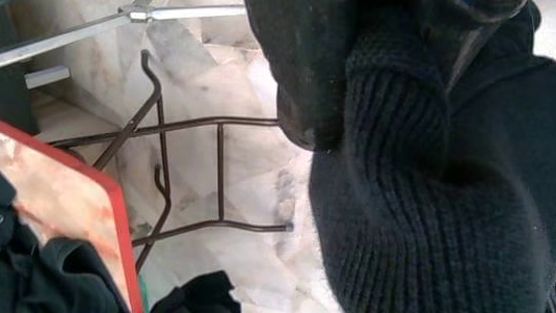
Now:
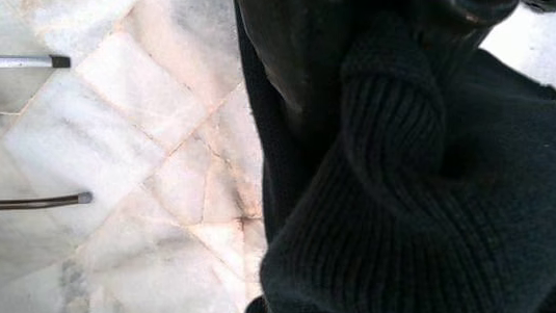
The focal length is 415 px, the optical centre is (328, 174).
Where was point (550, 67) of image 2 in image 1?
out of view
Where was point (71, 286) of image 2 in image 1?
[283, 190]
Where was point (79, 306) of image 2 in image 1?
[287, 206]
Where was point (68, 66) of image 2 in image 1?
hidden
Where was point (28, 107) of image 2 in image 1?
hidden
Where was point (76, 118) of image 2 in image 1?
hidden
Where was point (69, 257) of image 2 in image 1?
[283, 167]
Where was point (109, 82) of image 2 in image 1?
hidden
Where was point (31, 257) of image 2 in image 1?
[258, 163]
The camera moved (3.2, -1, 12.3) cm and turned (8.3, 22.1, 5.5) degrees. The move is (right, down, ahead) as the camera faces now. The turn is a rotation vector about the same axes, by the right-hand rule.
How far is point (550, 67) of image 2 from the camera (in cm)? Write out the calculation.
In image 1: out of view, so can't triangulate
Depth ≈ 74.3 cm
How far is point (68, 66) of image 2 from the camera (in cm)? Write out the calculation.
In image 1: hidden, so can't triangulate
Depth ≈ 81.4 cm
